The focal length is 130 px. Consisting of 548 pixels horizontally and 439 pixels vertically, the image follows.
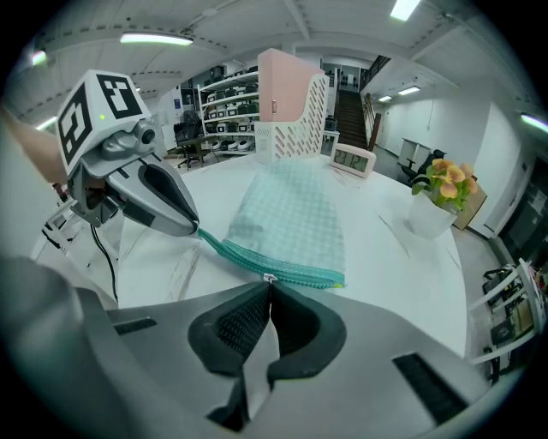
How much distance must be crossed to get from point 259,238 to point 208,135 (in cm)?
397.3

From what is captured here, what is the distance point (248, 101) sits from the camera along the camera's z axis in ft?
7.533

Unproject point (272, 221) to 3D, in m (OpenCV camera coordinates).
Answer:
(0.000, 0.005, 0.147)

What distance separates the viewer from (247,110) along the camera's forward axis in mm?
2264

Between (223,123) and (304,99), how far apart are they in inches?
131.82

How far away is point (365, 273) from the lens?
0.125 m

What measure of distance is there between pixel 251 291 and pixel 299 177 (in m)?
0.155

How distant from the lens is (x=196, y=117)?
309.0cm

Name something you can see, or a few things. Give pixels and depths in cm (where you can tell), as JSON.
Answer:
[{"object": "flower pot", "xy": [430, 205]}, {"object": "pouch", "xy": [290, 218], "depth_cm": 15.0}]

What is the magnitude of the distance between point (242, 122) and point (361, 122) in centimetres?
383.3

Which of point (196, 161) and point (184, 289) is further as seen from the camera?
point (196, 161)

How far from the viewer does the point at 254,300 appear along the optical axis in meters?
0.081

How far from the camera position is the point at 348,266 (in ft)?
0.436

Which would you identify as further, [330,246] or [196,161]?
[196,161]

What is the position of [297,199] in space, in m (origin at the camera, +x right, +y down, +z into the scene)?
(0.032, -0.023, 0.164)

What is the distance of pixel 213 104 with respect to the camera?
239.2 centimetres

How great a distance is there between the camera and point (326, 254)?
5.11 inches
